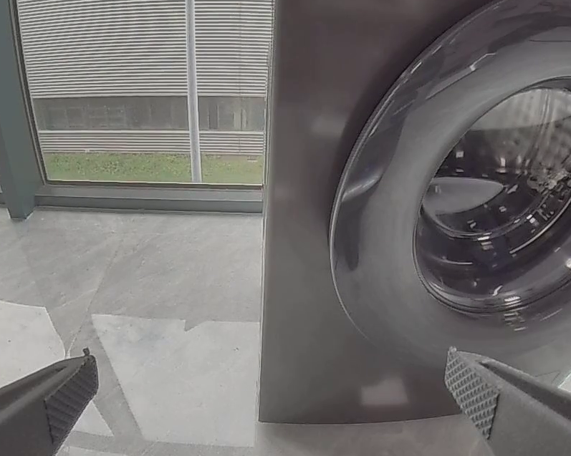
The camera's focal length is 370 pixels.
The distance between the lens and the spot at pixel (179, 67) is 969 mm.
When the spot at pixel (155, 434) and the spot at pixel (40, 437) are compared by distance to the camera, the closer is the spot at pixel (40, 437).
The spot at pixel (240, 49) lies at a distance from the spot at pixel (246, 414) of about 892 mm.
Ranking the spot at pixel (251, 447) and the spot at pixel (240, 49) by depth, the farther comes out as the spot at pixel (240, 49).
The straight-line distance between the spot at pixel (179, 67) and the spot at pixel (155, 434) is 906 mm.
